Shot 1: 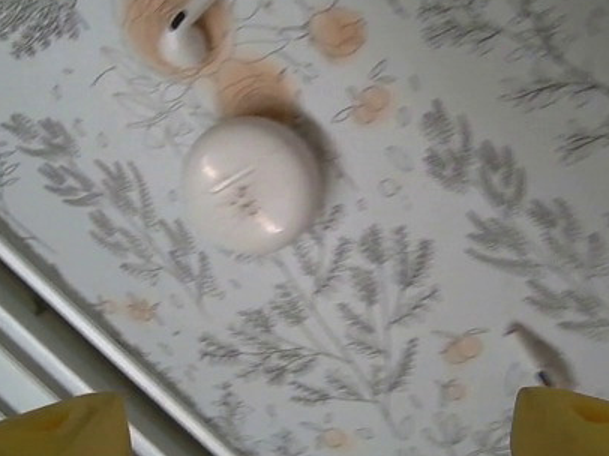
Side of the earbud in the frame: left.
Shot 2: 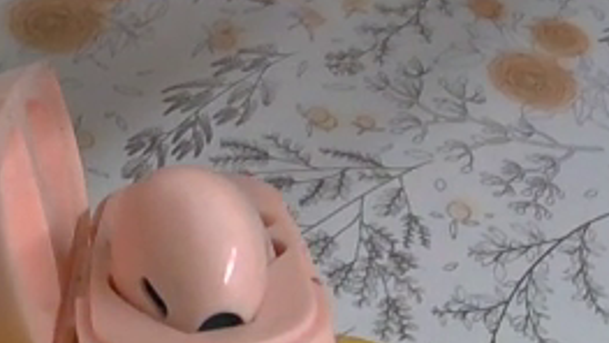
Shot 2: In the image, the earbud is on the left.
